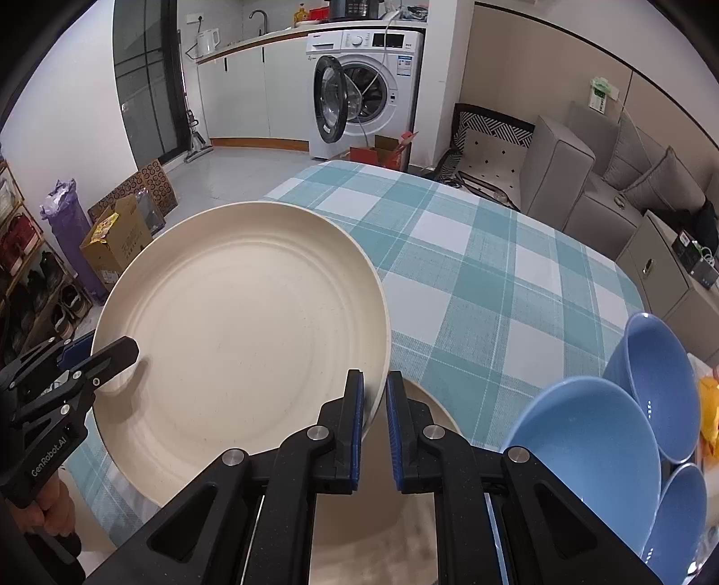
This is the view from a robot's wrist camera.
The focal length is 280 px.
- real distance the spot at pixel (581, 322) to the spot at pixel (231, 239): 0.399 meters
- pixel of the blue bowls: (585, 449)
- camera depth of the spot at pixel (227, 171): 1.585 meters
